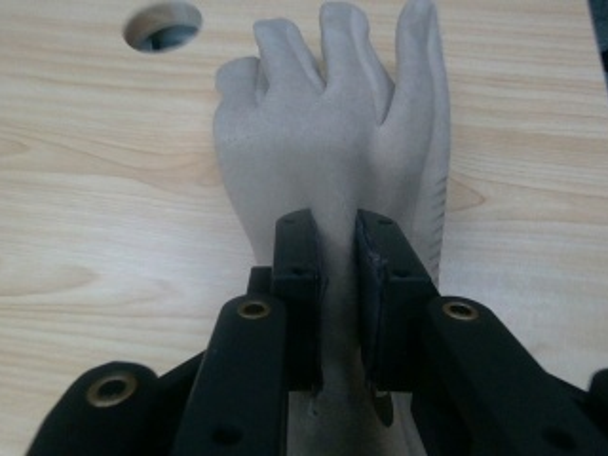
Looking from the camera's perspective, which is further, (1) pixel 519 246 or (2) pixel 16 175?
(2) pixel 16 175

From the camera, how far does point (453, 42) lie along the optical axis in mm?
234

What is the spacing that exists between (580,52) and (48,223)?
0.944ft

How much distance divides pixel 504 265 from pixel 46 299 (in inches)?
7.57

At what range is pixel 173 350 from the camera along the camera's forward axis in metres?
0.160

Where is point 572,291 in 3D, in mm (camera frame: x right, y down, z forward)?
(105, 25, 164)

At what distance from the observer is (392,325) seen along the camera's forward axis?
0.251 ft

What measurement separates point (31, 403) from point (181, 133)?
0.136m

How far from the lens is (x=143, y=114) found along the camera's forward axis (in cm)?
22.0

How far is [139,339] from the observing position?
163mm

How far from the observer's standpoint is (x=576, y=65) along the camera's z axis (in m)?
0.222

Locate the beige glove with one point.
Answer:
(337, 122)

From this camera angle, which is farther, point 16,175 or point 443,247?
point 16,175

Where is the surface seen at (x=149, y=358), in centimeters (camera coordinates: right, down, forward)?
(-6.0, 5.1, 15.9)

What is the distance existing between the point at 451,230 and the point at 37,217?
191 millimetres

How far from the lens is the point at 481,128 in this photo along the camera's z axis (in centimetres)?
20.4

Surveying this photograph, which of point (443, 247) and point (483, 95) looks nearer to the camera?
point (443, 247)

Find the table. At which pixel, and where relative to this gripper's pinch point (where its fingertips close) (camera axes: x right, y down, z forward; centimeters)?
[33, 190], offset (-14.0, -2.5, 8.7)

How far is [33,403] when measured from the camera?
0.153 meters
